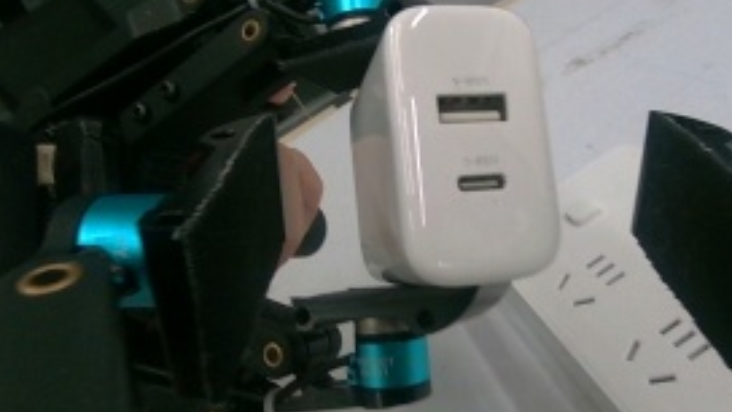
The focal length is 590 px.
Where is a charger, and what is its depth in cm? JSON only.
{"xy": [456, 157], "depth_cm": 9.6}
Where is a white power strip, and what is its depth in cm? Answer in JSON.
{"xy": [652, 359], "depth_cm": 18.1}
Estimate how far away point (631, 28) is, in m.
0.427
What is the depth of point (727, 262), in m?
0.085
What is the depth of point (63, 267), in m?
0.067
